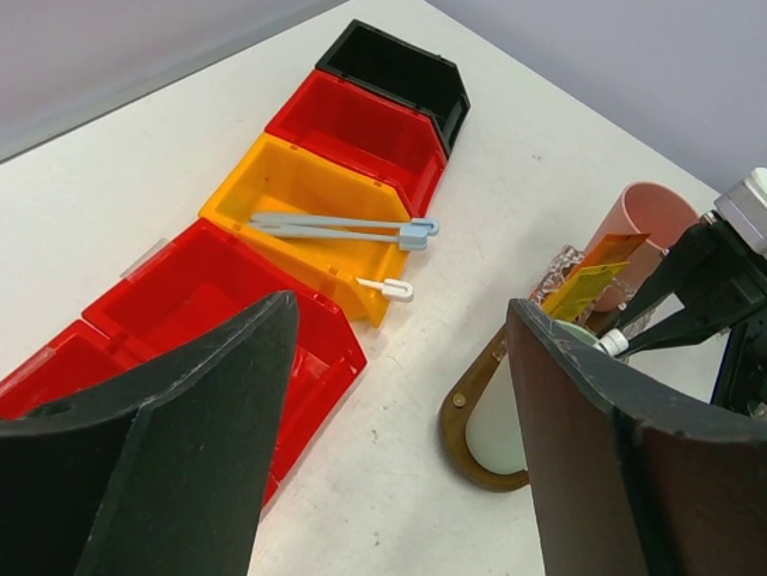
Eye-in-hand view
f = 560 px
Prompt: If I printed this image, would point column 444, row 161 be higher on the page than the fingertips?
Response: Yes

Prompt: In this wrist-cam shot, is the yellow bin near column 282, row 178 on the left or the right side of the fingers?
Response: Left

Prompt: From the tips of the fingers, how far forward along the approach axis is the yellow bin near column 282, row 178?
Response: About 32.4 centimetres

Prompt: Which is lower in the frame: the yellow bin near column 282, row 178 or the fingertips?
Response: The fingertips

